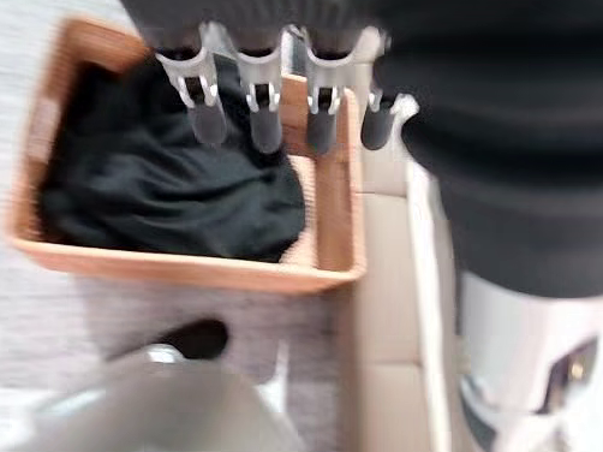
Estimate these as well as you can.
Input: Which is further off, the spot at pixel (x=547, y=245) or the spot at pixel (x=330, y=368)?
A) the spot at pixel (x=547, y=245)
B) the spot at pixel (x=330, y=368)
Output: B
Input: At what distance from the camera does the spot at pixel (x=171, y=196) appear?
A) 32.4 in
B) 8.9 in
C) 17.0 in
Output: C
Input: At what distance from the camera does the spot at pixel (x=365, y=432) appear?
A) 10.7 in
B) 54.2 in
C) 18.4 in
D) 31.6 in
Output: C
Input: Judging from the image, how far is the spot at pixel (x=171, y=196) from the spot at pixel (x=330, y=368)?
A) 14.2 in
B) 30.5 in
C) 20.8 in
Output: A
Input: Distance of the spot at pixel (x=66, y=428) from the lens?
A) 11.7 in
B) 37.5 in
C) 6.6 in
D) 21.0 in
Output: C
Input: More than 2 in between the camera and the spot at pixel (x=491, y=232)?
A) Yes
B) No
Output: A
